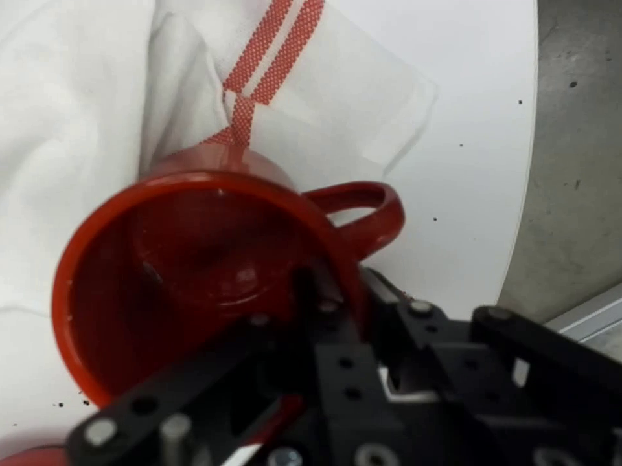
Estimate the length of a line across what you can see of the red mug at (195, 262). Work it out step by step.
True size ≈ 12.1 cm
Edges: (52, 304), (400, 204)
Apparent size = √((400 - 52)² + (304 - 204)²) = 362 px
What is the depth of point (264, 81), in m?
0.222
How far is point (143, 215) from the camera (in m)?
0.206
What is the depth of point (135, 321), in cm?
19.1
